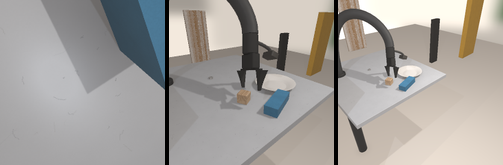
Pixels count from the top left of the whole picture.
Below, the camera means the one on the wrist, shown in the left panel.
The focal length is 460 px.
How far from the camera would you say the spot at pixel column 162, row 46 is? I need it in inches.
~6.9 in.
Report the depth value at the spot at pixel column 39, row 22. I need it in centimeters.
~18.9 cm.
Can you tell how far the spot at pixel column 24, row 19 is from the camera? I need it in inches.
~7.3 in.
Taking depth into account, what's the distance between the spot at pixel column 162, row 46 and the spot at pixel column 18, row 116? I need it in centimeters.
~7.4 cm.
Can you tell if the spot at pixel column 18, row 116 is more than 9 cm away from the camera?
Yes.
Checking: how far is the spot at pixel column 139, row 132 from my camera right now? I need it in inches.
~10.2 in.
